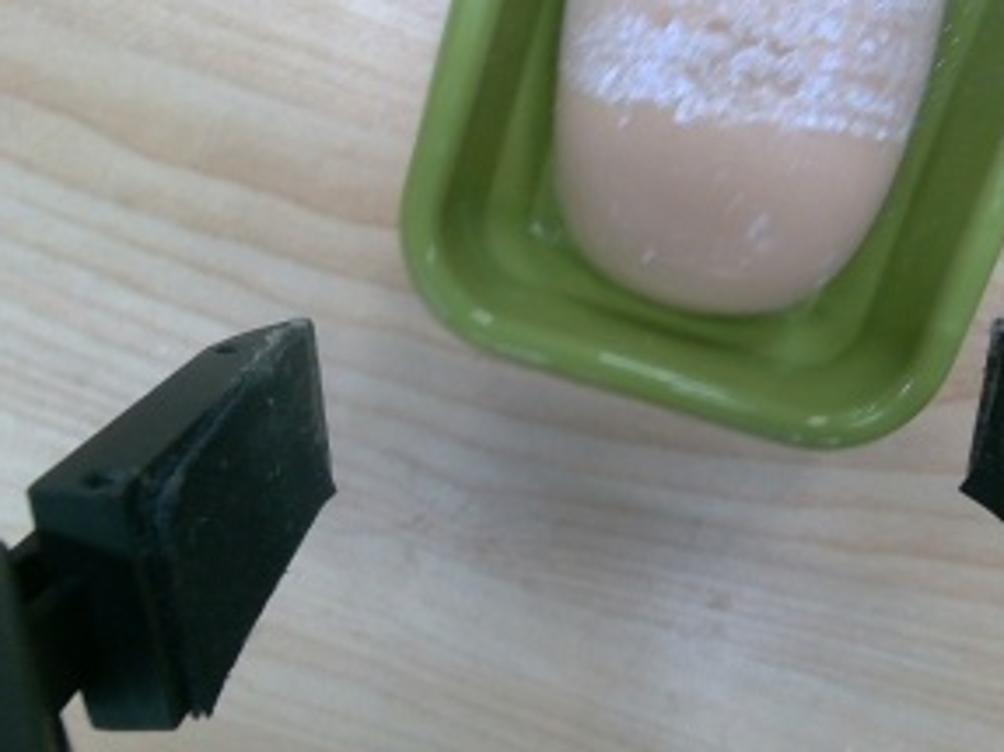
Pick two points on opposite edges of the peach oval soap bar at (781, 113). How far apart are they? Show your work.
Actual span ≈ 5.5 cm
Opposite edges: (557, 113), (911, 113)
Apparent span = 911 - 557 = 354 px
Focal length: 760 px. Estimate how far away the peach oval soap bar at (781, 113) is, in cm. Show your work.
Distance = focal length × actual span / apparent span = 760 × 5.5 / 354 = 11.8 cm
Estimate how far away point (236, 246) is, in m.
0.16
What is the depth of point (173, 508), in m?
0.06
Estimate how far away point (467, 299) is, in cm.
12.2
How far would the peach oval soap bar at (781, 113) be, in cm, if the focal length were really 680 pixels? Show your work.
Distance = focal length × actual span / apparent span = 680 × 5.5 / 354 = 10.6 cm
